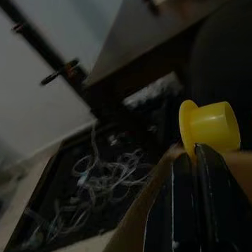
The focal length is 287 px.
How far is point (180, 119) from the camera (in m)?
0.125
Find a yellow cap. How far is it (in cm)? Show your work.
Pixel: (208, 124)
Edge pixels: (180, 131), (236, 120)
Apparent span = √((236 − 180)² + (131 − 120)²) = 57 px
Physical span ≈ 2.5 cm
Depth = focal length × physical span / apparent span = 287 × 2.5 / 57 = 12.6 cm
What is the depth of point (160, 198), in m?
0.080
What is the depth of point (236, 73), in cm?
46.2
